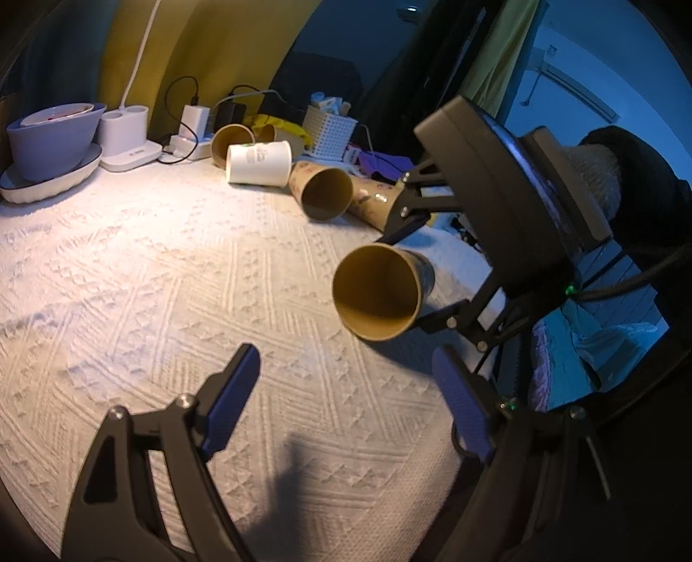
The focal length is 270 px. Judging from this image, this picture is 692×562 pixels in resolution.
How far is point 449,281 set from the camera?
353 mm

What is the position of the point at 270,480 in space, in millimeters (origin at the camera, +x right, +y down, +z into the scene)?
(-37, 100, 101)

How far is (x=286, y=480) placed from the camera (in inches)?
4.09

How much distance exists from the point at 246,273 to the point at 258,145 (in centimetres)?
20.8

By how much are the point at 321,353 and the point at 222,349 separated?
69mm

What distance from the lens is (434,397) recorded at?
188 millimetres

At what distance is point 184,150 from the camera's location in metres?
0.33

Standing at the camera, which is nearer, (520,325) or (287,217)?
(520,325)

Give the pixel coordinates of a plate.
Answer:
[54, 185]

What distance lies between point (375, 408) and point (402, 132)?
1.25m

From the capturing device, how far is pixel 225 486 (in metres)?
0.09

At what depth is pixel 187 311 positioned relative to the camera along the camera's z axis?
157 mm

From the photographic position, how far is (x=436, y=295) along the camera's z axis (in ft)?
1.01

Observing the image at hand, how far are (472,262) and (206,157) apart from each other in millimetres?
502

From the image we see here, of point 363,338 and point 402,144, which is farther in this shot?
point 402,144

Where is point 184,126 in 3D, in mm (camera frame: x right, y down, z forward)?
(-261, -254, 322)

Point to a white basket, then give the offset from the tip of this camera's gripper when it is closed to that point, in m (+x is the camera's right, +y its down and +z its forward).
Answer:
[330, 136], offset (-0.032, -0.370, 0.422)

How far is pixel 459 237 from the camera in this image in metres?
0.53

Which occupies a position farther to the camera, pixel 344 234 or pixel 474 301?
pixel 344 234
